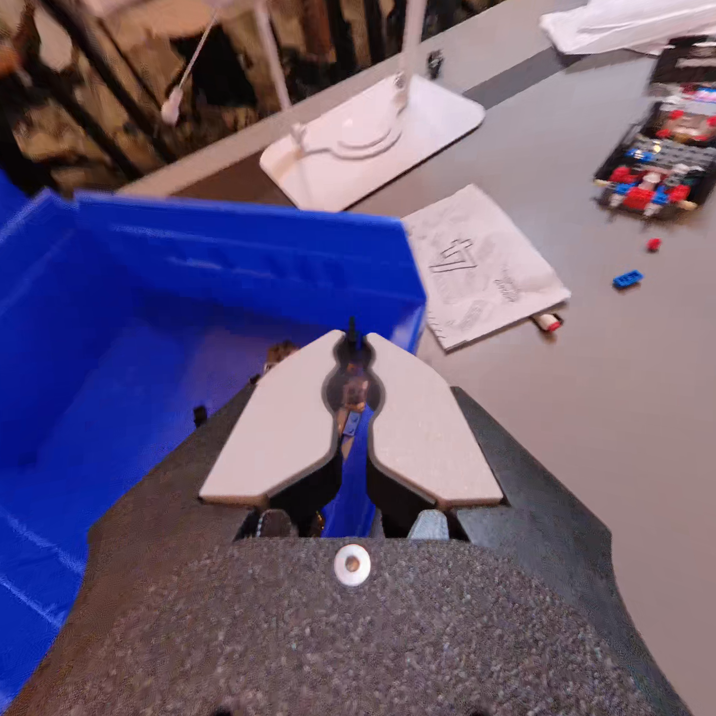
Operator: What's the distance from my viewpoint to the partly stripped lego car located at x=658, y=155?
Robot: 22.5 cm
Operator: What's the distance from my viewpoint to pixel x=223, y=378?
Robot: 24.6 cm
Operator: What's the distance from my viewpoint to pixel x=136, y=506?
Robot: 6.1 cm
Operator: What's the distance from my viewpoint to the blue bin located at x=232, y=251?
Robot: 20.8 cm
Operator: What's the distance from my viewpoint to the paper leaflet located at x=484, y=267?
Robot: 23.7 cm
